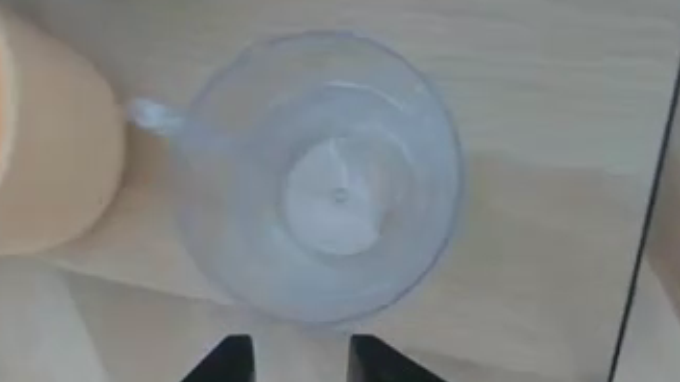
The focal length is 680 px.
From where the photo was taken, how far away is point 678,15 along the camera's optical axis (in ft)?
0.782

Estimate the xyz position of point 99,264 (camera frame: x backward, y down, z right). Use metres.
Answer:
(-0.253, 0.028, -0.094)

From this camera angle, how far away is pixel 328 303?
0.242 meters

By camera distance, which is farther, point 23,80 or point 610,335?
point 610,335

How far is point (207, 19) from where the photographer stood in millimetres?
256

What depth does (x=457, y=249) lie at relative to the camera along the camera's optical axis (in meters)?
0.239

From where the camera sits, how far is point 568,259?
0.771 feet

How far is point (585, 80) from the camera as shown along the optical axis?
0.240 metres

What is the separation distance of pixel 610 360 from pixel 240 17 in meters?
0.174

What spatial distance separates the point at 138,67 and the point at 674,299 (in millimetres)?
224

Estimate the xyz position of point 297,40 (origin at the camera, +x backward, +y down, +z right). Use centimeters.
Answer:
(-25.1, -5.4, -1.6)

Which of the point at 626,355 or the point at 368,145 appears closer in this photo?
the point at 368,145

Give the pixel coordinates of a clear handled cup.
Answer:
(324, 180)

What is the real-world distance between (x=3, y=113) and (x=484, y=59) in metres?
0.157

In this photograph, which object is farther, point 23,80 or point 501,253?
point 501,253

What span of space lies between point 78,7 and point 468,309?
0.188 meters

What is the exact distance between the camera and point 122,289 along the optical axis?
0.300 meters

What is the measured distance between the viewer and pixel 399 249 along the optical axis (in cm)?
24.1
